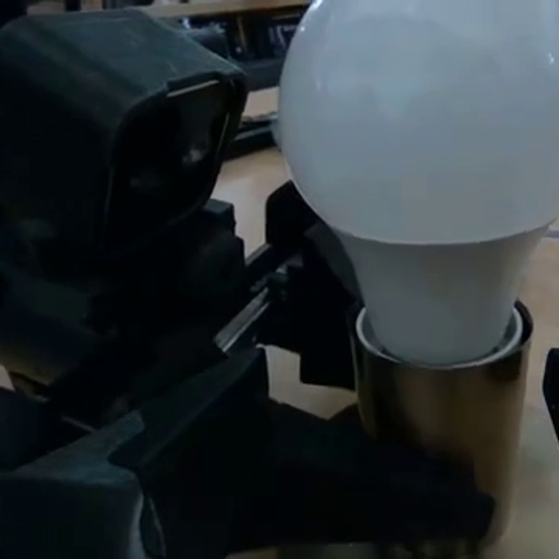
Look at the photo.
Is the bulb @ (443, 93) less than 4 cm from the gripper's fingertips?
No.
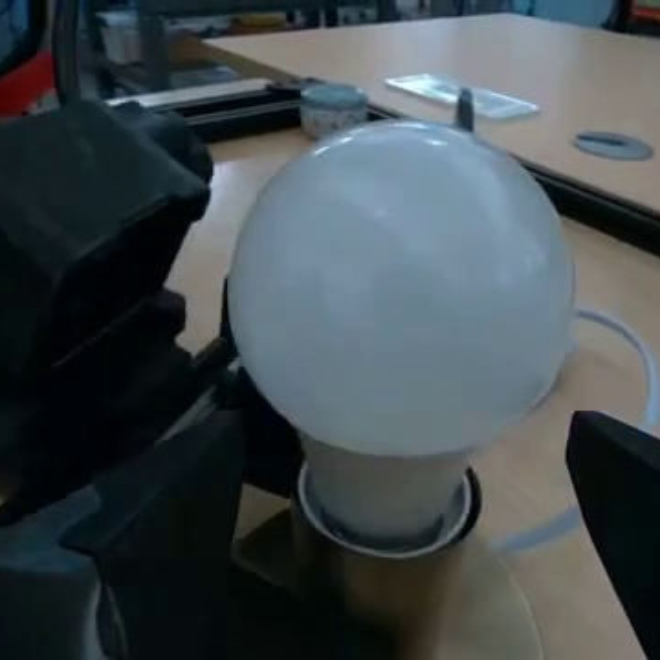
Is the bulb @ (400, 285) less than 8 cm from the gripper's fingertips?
Yes.
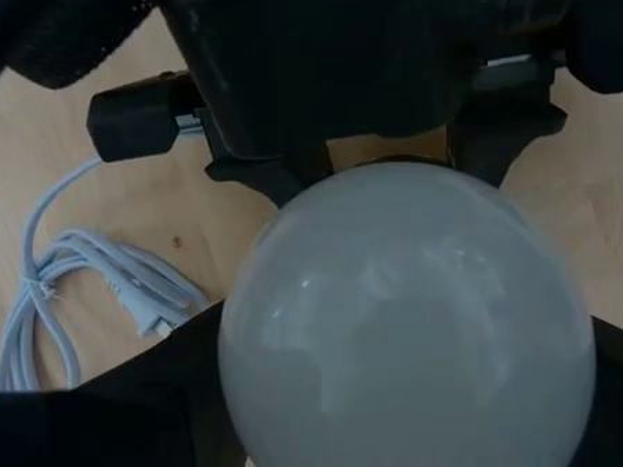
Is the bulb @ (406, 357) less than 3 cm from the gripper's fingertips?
No.
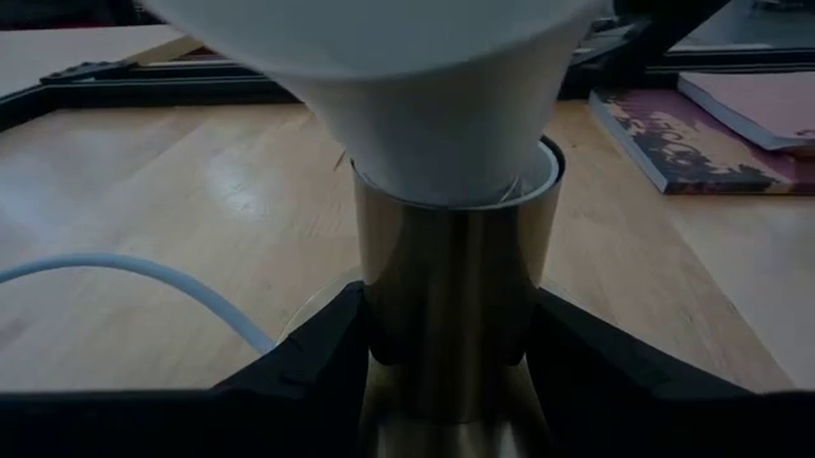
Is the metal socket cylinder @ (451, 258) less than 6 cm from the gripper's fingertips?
Yes.
